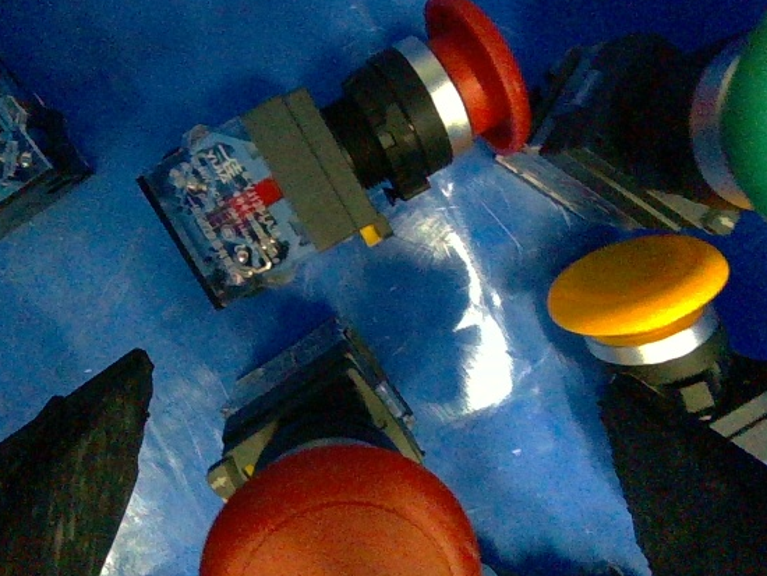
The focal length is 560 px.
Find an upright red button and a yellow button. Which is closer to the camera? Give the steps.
Upright red button: at (346, 527), depth ≈ 6.8 cm
Yellow button: at (640, 286), depth ≈ 12.0 cm
Compare the depths: 6.8 < 12.0
Closer: upright red button
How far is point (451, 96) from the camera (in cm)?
11.1
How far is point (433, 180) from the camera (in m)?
0.144
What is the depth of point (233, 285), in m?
0.114
